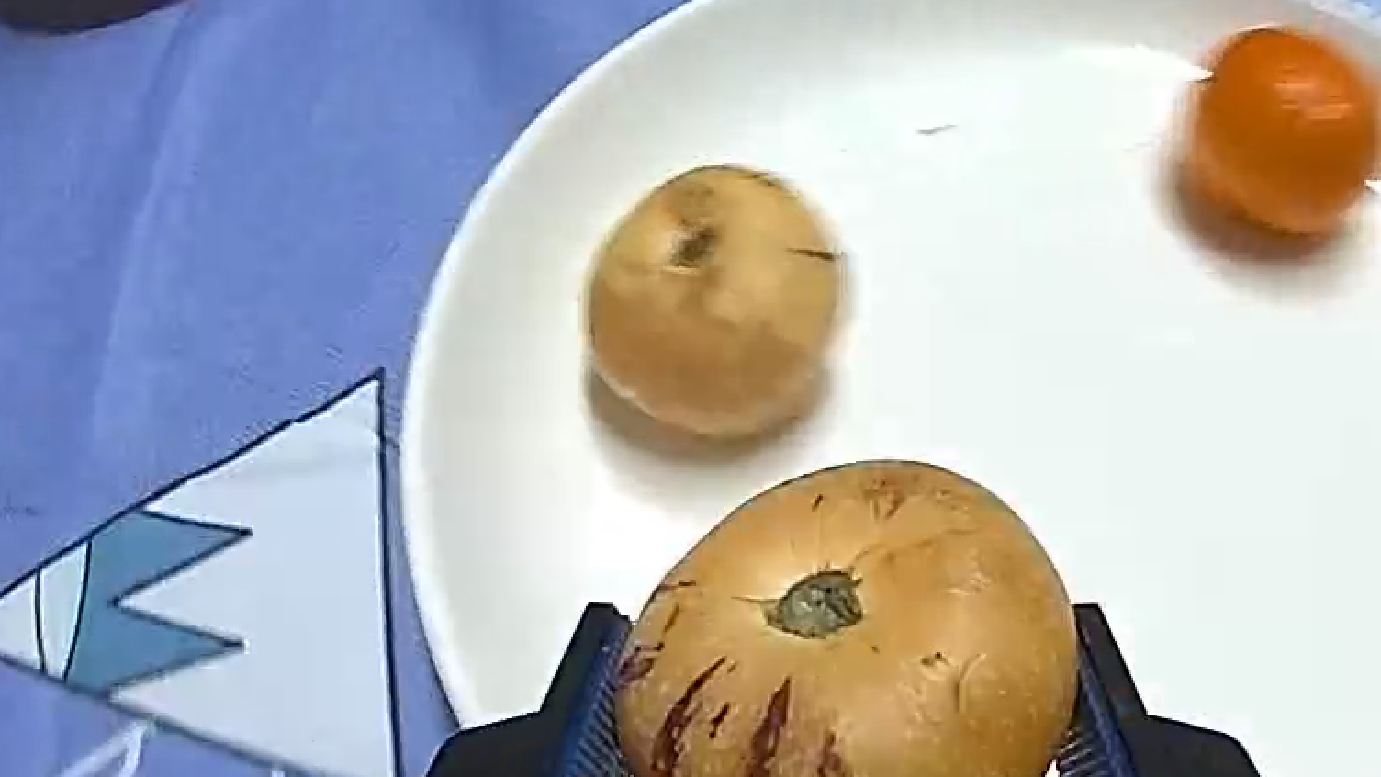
1. If the wrist camera were aimed at the orange at column 1282, row 131, which way should it pan to aim at the small tan fruit at column 713, row 302, right or left?
left
2. If the small tan fruit at column 713, row 302 were packed so it is in the same image column as the orange at column 1282, row 131, would that mean pushing it right?
yes
3. To get the small tan fruit at column 713, row 302 sharp after focusing on the tan streaked fruit at column 851, row 673, would the focus have to move closer in?
no
